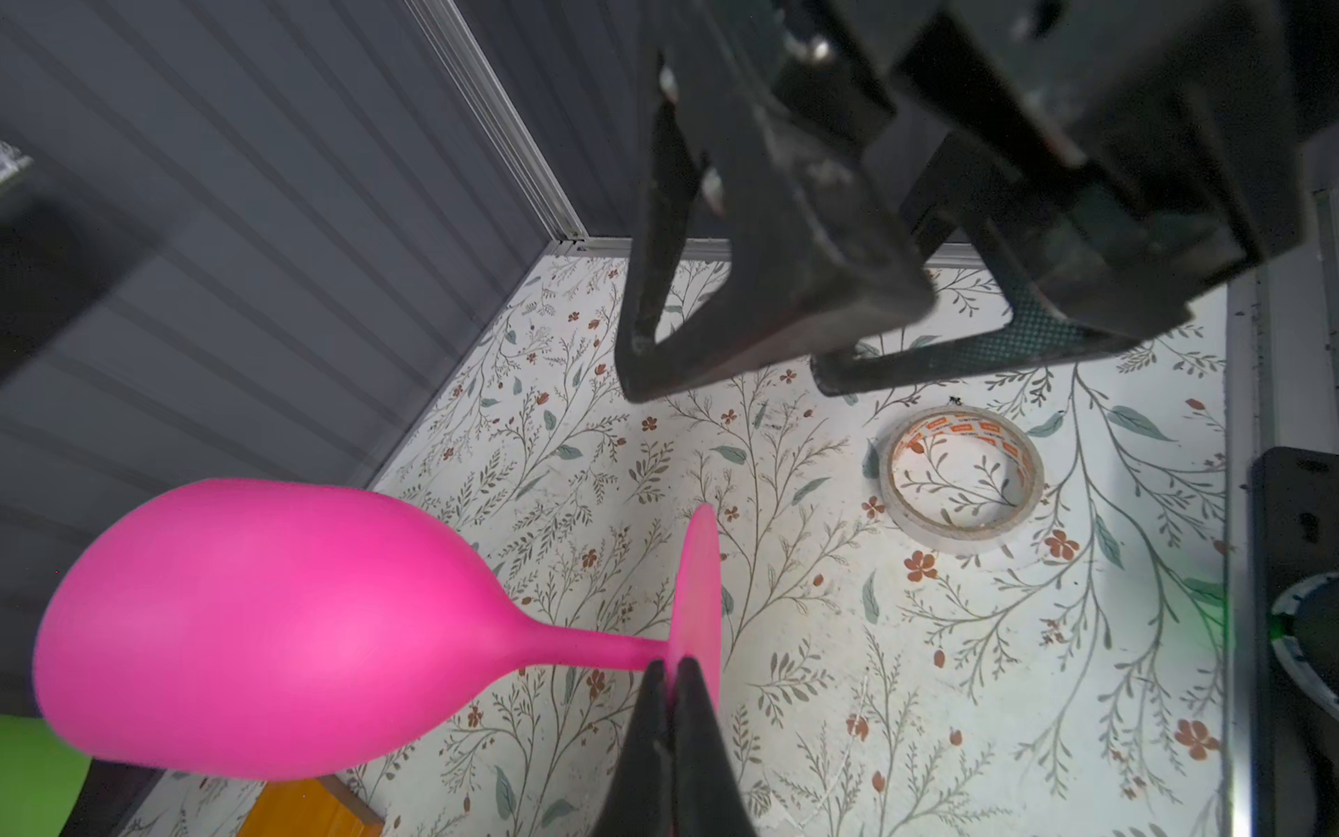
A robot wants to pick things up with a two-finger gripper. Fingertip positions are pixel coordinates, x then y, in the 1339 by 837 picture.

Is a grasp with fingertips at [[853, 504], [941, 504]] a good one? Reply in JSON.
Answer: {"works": true}

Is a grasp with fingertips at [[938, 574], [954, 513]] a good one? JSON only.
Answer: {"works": true}

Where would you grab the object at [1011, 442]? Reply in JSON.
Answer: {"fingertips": [[867, 465], [915, 475]]}

